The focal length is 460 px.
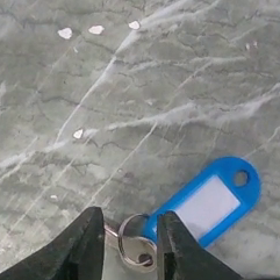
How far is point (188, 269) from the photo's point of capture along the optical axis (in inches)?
3.51

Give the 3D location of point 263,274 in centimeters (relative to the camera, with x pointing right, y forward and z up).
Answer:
(4.6, 16.6, -5.0)

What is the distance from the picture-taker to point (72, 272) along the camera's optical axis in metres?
0.102

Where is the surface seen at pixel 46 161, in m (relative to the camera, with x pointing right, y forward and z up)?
(-0.034, 0.165, -0.008)

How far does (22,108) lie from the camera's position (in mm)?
164

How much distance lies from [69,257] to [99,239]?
0.032 meters

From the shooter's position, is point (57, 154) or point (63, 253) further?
point (57, 154)

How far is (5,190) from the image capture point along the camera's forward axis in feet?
0.543

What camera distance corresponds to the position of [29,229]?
6.54 inches

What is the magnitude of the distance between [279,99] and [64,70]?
0.251 ft

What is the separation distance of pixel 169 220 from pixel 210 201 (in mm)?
31

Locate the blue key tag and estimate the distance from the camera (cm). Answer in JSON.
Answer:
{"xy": [212, 199], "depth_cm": 16.2}

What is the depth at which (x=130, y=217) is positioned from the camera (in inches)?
6.48

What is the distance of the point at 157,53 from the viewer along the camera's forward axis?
0.530 ft

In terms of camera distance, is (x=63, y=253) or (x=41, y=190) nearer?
(x=63, y=253)

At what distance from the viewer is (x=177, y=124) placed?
163mm

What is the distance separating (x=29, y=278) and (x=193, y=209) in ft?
0.275
